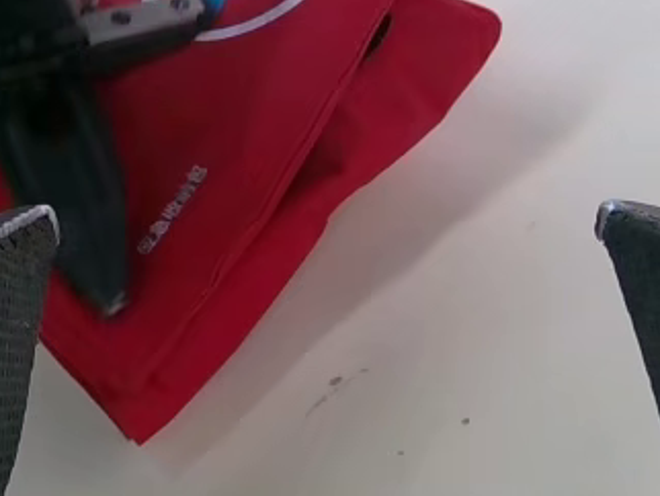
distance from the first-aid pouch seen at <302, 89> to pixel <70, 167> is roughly 72 millimeters
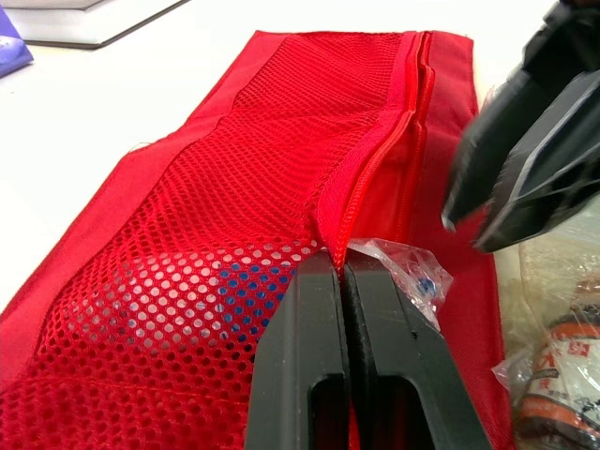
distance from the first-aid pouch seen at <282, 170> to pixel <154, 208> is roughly 53 millimeters
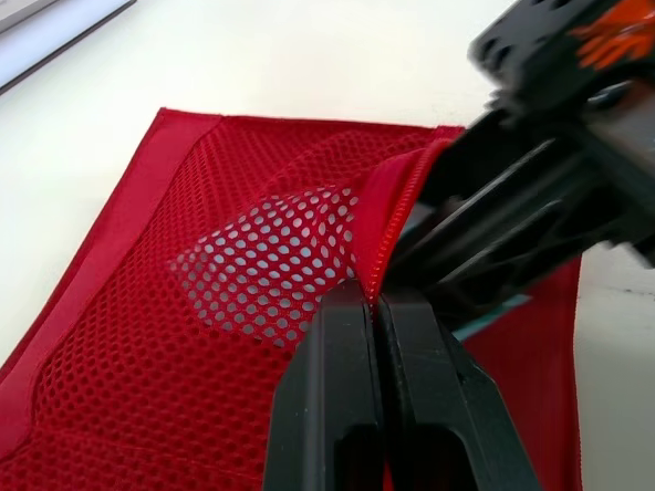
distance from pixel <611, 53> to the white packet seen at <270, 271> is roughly 94 millimeters
